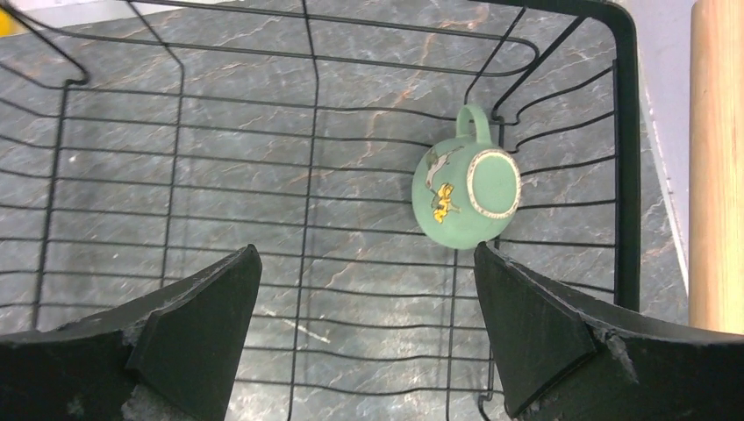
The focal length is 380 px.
To reach the wooden handle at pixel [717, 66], does the pale green mug need to go left or right, judging by the image?
Answer: right
with the pale green mug as reference, is the wooden handle up or down in the image
Answer: up
Camera-relative depth: does the wooden handle move closer or farther to get to the pale green mug?
Answer: farther
